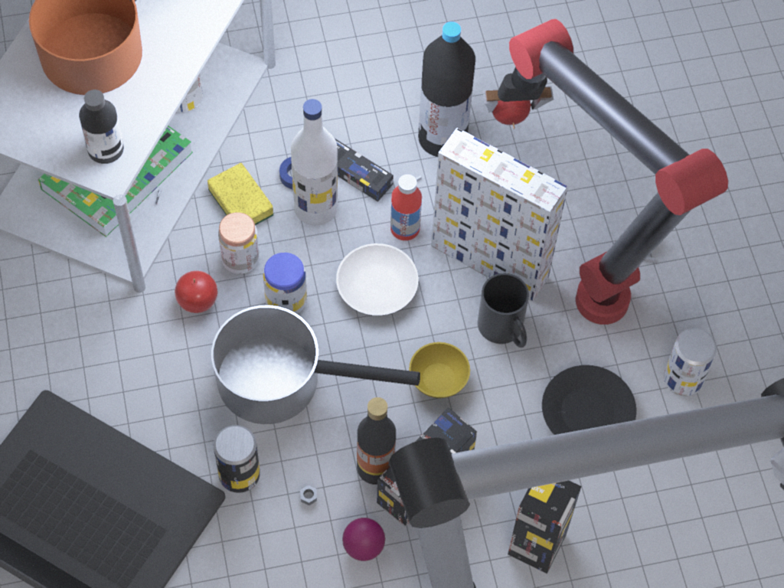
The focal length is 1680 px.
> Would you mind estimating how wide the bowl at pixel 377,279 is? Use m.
0.14 meters
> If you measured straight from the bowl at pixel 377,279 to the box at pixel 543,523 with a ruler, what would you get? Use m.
0.59 meters
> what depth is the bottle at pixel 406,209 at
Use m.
2.80 meters
